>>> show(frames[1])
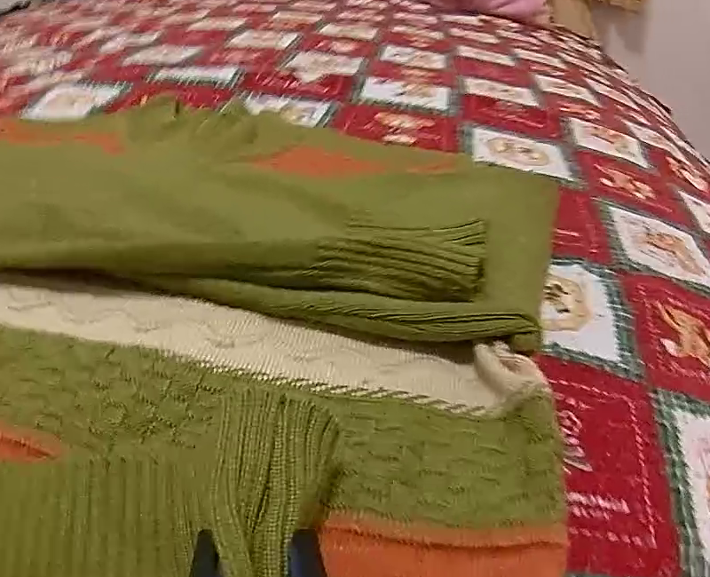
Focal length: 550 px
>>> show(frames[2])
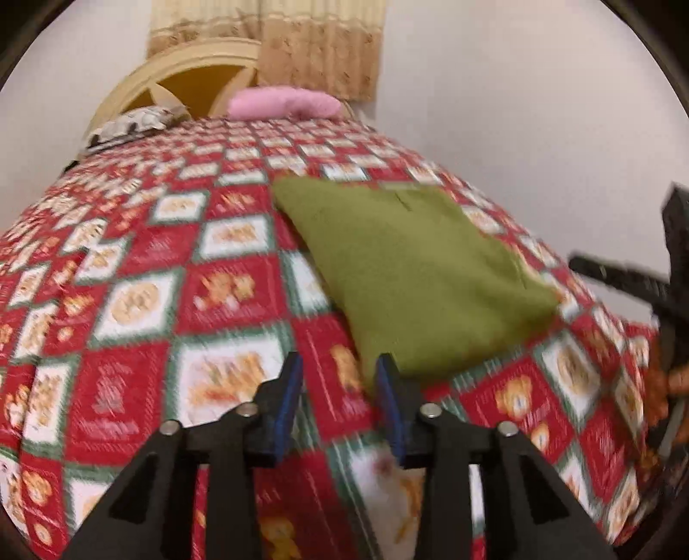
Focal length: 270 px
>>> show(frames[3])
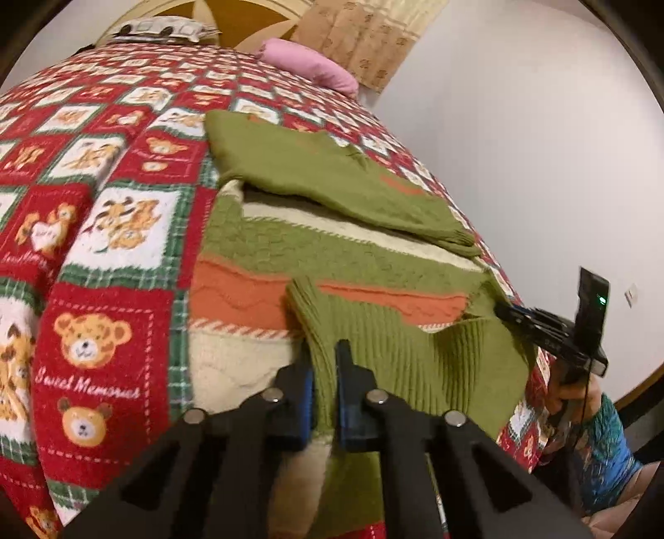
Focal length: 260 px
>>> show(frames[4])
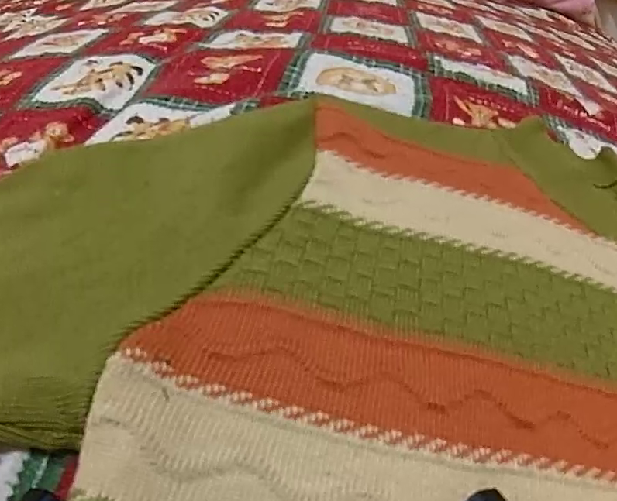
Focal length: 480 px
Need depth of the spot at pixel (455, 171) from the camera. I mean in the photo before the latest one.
Roughly 1548mm.
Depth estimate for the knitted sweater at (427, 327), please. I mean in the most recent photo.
Roughly 135mm.
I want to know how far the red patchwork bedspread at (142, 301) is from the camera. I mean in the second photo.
Roughly 191mm.
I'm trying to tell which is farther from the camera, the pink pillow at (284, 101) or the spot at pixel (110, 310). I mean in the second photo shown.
The pink pillow at (284, 101).
